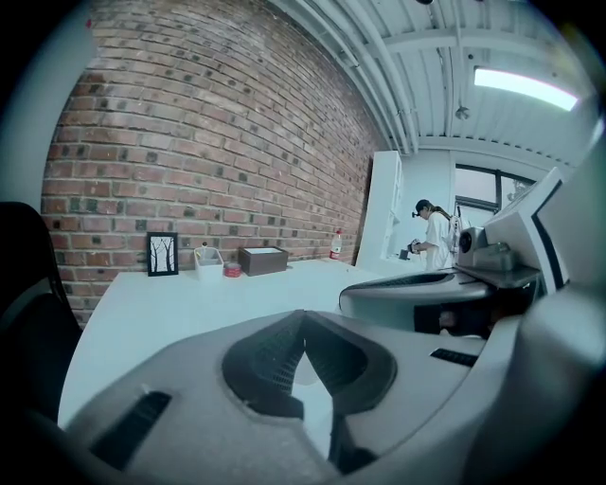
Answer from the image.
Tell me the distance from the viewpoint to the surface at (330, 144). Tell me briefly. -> 0.91 m from the camera.
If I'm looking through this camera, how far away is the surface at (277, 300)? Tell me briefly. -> The camera is 0.43 m from the surface at (277, 300).
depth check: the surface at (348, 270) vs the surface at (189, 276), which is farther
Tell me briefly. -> The surface at (348, 270) is further.
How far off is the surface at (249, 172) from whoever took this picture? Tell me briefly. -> Looks like 0.57 m.
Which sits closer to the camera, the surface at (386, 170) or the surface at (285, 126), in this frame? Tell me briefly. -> The surface at (285, 126), I think.
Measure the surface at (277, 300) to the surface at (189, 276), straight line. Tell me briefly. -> The distance is about 0.34 m.
